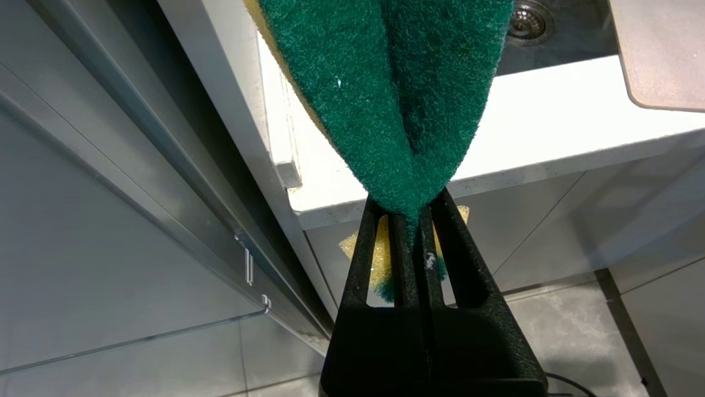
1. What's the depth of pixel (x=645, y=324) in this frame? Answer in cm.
95.8
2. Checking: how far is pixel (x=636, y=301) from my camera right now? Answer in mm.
970
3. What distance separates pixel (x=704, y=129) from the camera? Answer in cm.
36.6
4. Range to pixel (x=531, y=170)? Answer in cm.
37.6
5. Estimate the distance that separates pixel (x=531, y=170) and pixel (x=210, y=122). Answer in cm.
27.5
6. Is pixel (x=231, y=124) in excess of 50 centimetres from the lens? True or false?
false
